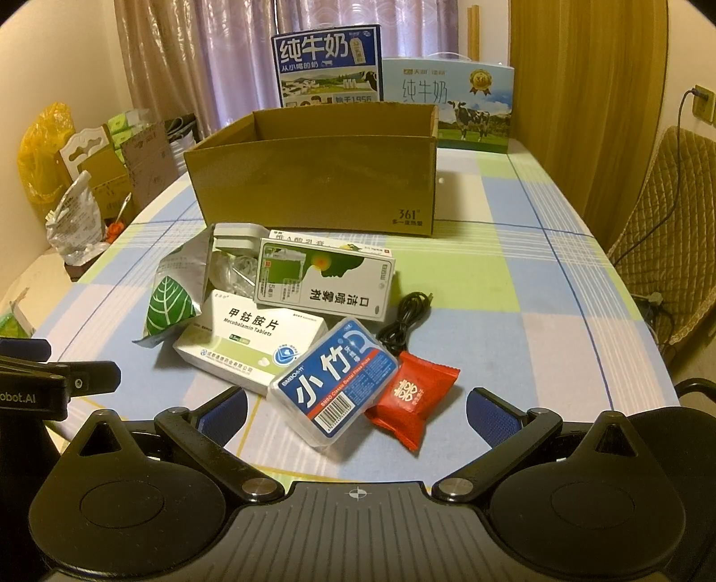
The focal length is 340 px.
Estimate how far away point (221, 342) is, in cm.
26.2
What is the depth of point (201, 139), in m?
1.505
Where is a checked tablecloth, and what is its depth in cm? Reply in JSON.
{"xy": [514, 313], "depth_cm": 30.4}
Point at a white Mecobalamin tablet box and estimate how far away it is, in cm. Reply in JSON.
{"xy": [251, 344], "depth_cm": 25.7}
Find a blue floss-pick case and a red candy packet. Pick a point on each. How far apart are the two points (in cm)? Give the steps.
Blue floss-pick case: at (336, 384), depth ≈ 21.4 cm
Red candy packet: at (415, 398), depth ≈ 22.1 cm
Gap across the image ≈ 5.5 cm
Depth gap = 22.1 − 21.4 = 0.7 cm
Straight-line distance = √(gap across the image² + depth gap²) = √(5.5² + 0.7²) = 5.5 cm
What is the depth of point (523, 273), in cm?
34.8
